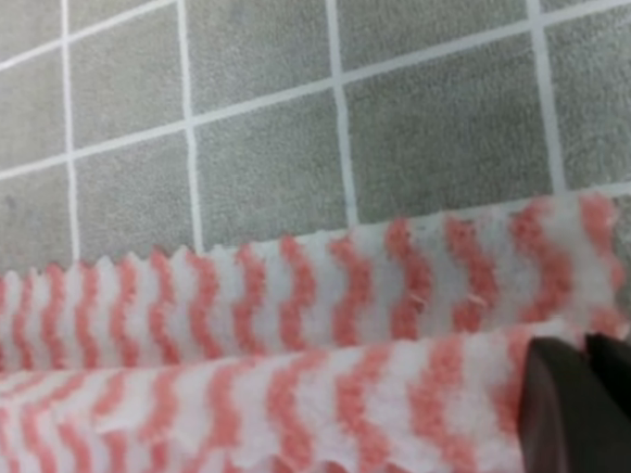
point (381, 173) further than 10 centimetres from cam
Yes.

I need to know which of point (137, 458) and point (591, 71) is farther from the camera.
Point (137, 458).

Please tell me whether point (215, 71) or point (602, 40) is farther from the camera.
Point (215, 71).

